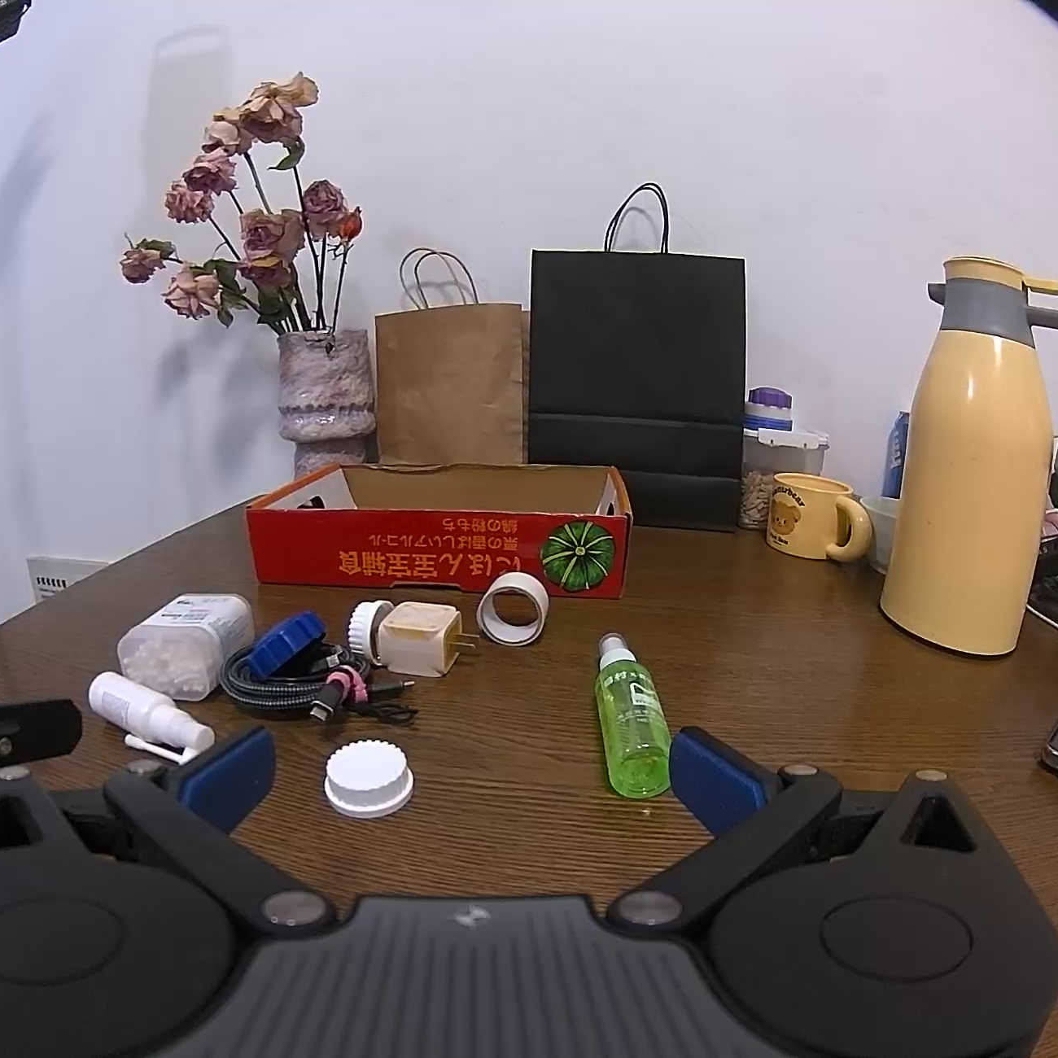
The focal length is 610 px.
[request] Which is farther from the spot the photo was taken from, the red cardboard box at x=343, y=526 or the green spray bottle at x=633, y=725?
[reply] the red cardboard box
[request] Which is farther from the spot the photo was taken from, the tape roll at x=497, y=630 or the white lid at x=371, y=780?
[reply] the tape roll
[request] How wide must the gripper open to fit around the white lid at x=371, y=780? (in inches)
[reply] 1.6 inches
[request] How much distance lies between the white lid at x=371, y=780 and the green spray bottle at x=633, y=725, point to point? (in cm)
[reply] 12.2 centimeters
